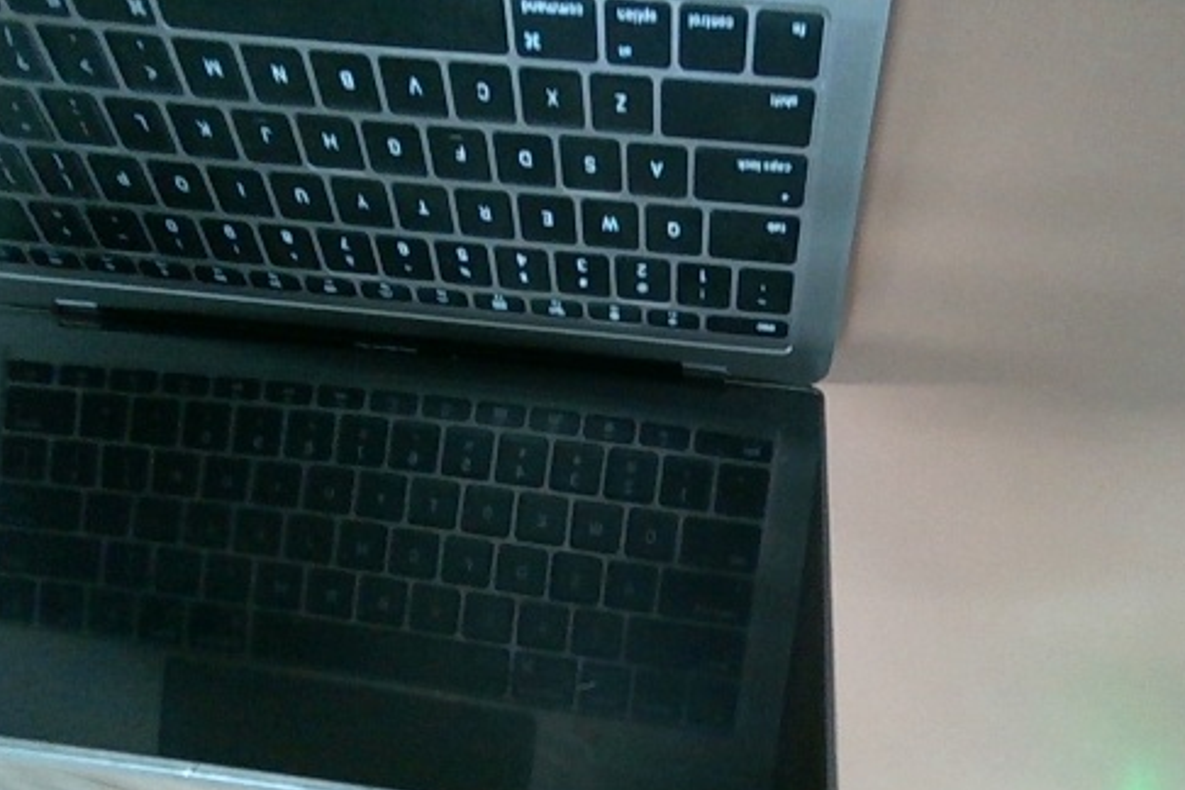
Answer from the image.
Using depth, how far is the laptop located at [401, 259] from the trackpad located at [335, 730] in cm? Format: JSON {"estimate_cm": 15.8}
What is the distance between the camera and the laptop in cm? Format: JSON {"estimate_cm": 29.4}
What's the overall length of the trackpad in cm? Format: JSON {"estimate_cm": 8.2}
